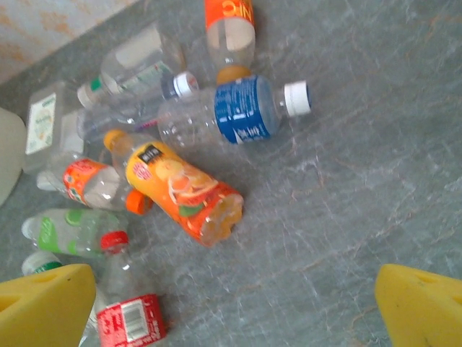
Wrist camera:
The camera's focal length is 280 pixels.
1. With x growing to the right, is centre_x minus the white-labelled bottle at [135, 66]'s x less than zero?
No.
2. If x runs from the photo's left edge rightward, is the blue-labelled bottle at [242, 111]'s x minus the white-labelled bottle at [135, 66]'s x negative?
No.
